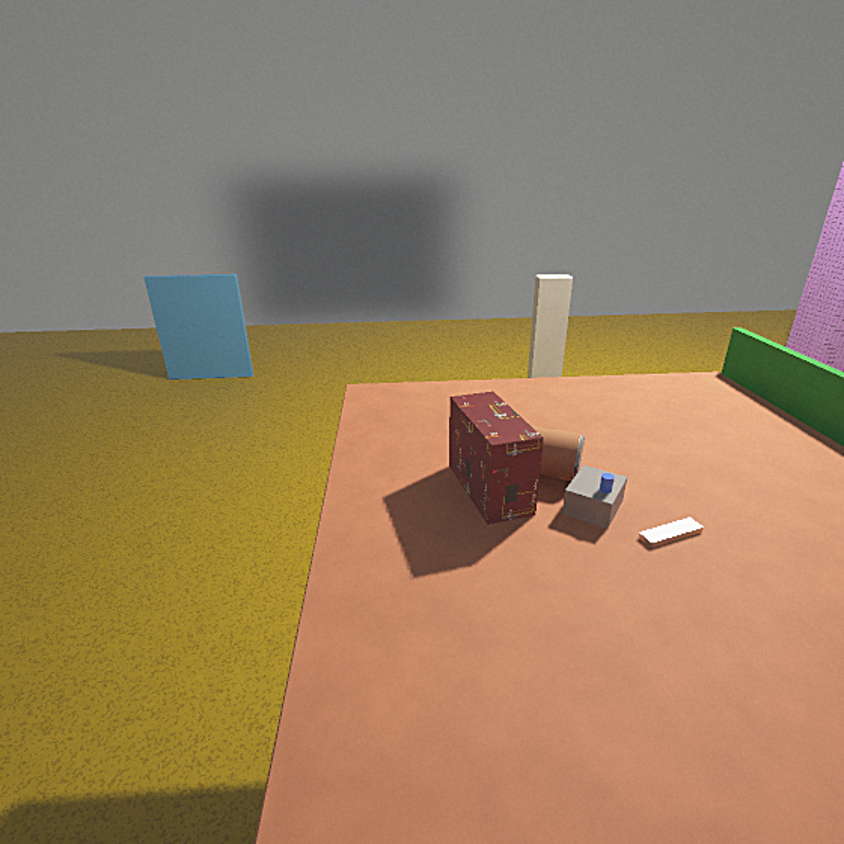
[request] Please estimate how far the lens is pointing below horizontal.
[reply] 26°.
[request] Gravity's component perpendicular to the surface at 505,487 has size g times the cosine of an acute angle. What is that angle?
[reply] 90°.
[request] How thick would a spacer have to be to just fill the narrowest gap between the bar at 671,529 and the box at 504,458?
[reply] 135 mm.
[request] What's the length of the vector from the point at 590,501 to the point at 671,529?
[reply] 109 mm.
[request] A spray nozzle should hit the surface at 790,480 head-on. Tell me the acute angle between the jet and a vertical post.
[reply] 0°.
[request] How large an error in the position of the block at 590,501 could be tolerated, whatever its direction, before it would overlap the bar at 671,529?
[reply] 39 mm.
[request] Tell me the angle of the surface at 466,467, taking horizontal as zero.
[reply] 90°.
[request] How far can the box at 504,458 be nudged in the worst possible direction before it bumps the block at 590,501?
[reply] 38 mm.
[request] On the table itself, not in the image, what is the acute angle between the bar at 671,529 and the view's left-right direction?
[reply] 21°.
